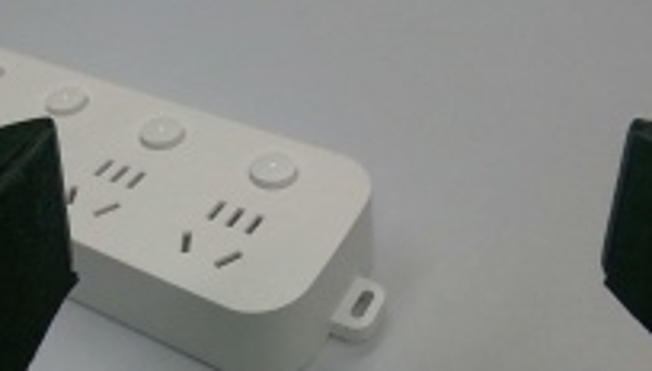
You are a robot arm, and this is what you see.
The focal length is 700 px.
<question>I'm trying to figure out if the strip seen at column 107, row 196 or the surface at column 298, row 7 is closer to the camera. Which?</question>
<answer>the strip seen at column 107, row 196</answer>
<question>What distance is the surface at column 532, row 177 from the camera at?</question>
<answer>approximately 25.7 cm</answer>
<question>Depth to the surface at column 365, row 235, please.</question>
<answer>approximately 20.9 cm</answer>
